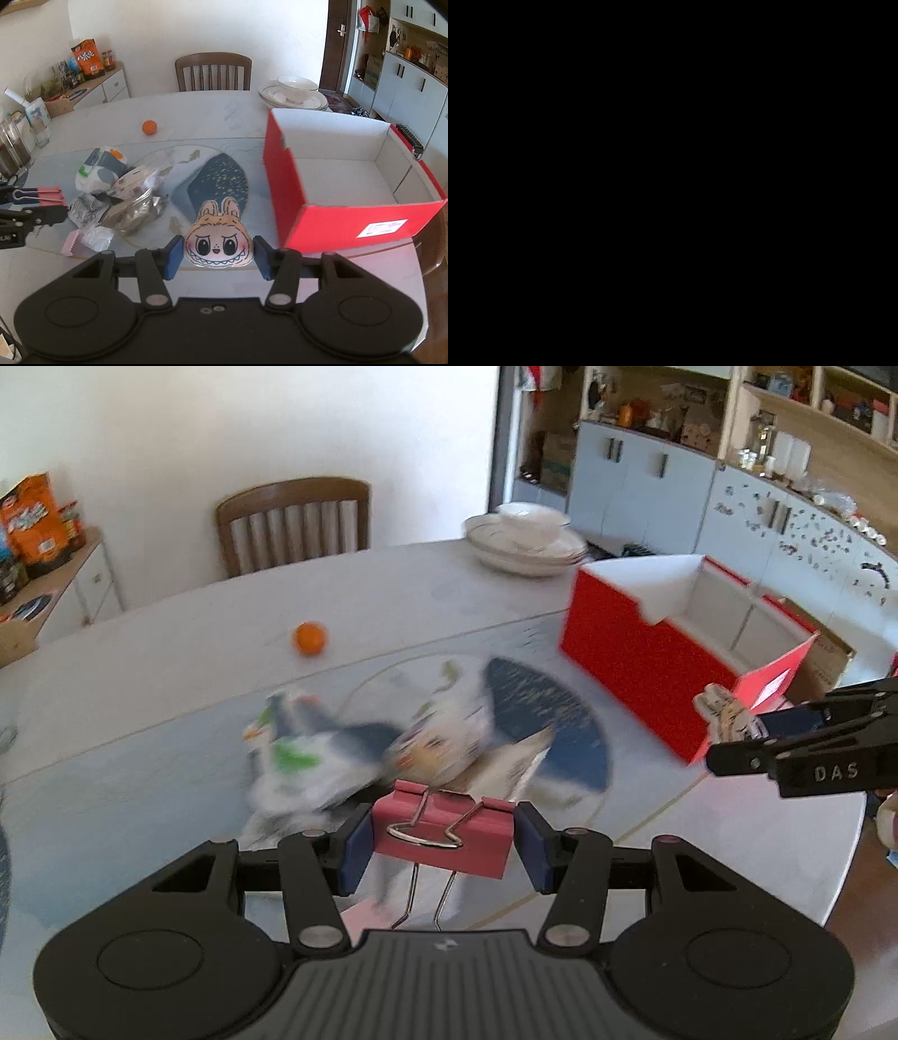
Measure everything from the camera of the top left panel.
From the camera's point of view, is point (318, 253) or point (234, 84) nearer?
point (318, 253)

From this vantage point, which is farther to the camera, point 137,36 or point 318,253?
point 137,36

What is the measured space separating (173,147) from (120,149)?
136 mm

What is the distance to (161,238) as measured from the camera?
0.957 ft

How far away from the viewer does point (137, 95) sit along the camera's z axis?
49.96 inches

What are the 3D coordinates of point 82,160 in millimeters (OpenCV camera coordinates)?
(-342, -77, 436)

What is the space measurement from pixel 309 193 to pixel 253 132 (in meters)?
0.204

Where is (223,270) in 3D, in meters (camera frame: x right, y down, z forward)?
(0.005, 0.103, 0.257)

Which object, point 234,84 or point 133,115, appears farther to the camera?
point 234,84

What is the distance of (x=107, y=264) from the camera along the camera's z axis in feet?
0.240

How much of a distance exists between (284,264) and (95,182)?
1.060 feet

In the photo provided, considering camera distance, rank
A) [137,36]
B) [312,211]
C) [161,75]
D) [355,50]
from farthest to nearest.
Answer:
1. [355,50]
2. [161,75]
3. [137,36]
4. [312,211]

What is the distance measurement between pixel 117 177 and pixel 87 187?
0.057 meters

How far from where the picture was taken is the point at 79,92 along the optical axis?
78.6 cm

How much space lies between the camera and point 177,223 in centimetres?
30.8

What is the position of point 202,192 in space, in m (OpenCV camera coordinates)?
(-0.029, 0.002, 0.349)

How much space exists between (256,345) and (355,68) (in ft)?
10.989

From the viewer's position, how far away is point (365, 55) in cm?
183.7

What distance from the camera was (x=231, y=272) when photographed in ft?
0.836

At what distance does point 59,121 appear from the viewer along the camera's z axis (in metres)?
0.636

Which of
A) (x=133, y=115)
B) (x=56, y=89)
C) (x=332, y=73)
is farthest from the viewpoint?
(x=332, y=73)

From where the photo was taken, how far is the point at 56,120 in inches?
25.82

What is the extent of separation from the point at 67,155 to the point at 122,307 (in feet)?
1.893
